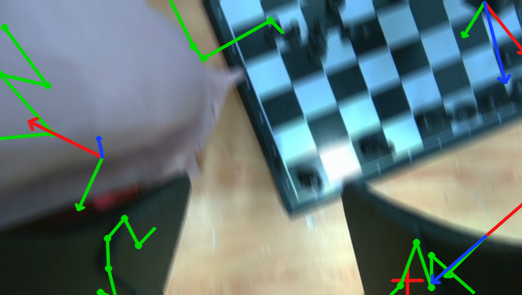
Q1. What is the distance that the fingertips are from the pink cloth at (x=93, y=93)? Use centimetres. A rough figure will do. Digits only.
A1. 9

